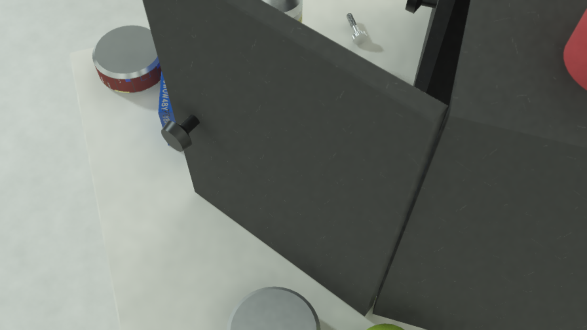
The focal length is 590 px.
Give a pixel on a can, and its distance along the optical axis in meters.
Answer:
[127, 59], 0.692 meters

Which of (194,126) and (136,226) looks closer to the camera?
(194,126)

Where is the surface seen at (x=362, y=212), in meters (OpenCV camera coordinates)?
(0.049, 0.033, 0.417)

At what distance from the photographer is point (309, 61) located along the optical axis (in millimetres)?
330

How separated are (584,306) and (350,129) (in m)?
0.230

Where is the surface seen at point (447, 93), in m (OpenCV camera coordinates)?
(0.181, -0.084, 0.697)

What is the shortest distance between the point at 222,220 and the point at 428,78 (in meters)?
0.262

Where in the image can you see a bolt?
[358,34]

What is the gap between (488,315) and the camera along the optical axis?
49.3cm

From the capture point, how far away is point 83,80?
721mm

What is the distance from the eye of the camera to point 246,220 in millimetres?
593

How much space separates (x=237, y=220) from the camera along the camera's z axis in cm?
61.2

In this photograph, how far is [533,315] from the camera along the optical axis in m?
0.467

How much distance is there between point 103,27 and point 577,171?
5.440 feet

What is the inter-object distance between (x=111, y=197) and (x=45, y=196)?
2.998ft

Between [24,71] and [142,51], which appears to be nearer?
[142,51]

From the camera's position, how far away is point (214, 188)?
588 millimetres

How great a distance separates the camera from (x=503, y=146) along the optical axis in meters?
0.306

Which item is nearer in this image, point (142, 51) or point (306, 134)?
point (306, 134)
